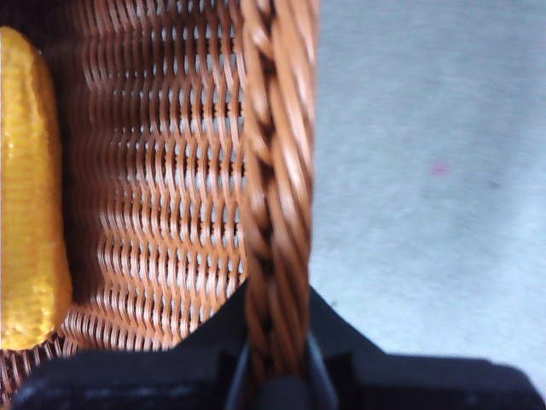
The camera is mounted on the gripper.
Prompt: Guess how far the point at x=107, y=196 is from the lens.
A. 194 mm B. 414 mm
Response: A.

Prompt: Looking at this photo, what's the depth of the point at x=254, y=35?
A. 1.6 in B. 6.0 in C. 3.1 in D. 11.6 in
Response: C.

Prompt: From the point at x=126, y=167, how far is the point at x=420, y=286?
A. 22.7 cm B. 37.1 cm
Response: A.

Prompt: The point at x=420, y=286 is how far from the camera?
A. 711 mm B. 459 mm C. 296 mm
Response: C.

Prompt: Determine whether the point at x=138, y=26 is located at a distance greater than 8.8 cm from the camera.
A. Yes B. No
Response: A.

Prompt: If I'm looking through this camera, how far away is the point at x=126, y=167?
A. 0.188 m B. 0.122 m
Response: A.

